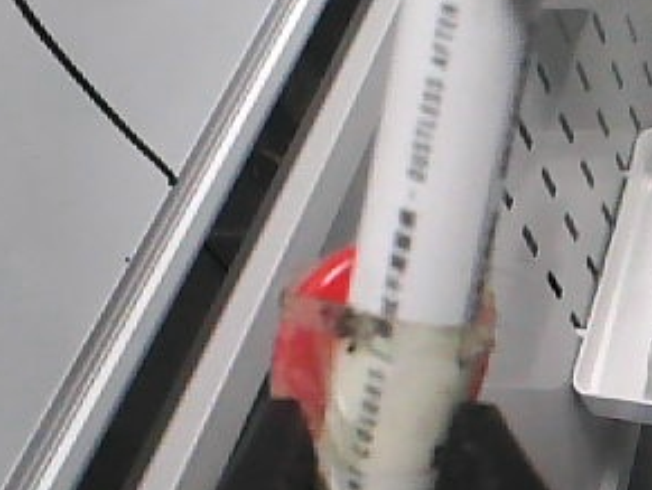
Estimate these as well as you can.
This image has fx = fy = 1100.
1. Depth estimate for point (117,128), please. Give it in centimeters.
It's 32.1 cm away.
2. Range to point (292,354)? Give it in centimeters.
Around 12.9 cm.
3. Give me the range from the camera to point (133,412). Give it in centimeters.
Roughly 33.8 cm.
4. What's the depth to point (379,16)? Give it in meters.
About 0.437 m from the camera.
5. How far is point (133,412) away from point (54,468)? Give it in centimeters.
Just about 3.6 cm.
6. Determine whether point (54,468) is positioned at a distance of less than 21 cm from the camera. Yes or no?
no
